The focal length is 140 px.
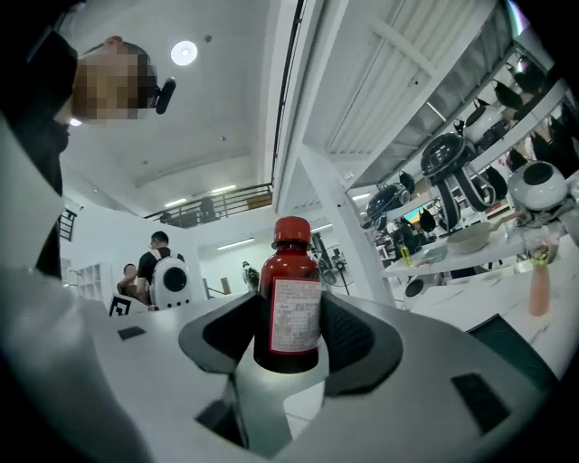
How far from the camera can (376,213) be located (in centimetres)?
101.0

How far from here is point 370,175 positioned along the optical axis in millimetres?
1080

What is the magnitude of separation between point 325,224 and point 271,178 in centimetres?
316.3

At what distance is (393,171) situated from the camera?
3.790 feet

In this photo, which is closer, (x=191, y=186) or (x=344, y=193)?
(x=344, y=193)

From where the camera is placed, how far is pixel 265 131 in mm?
3716

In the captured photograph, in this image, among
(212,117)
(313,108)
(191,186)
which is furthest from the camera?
(191,186)

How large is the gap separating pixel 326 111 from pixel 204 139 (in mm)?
4549

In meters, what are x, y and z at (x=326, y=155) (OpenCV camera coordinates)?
(0.419, -0.812, 1.450)

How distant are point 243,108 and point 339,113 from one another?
3.473m

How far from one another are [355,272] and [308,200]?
9.364 feet

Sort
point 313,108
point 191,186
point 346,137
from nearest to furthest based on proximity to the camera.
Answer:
point 313,108, point 346,137, point 191,186

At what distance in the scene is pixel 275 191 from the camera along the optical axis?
9.801 feet

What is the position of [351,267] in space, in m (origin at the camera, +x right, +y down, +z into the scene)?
(0.597, 0.397, 1.230)

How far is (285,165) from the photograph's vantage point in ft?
7.213

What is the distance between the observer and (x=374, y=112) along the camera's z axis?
1.480m

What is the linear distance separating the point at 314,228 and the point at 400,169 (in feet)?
15.835

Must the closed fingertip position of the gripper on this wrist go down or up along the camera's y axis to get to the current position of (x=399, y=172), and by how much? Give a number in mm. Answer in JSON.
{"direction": "up", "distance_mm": 602}

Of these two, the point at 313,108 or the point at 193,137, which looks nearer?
the point at 313,108

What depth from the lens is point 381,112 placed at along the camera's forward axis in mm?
1486

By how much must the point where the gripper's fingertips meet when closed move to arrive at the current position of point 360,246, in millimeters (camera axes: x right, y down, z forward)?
(633, 126, 1020)

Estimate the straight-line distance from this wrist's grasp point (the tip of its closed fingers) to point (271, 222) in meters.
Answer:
4.179

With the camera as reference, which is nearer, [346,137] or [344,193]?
[344,193]

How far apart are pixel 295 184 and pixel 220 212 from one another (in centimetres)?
260.3

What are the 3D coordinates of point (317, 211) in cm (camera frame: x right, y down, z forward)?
(92.2, -49.6, 439.6)

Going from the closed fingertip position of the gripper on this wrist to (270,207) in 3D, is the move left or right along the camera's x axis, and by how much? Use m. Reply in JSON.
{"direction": "left", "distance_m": 0.540}

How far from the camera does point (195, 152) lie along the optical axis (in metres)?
4.043
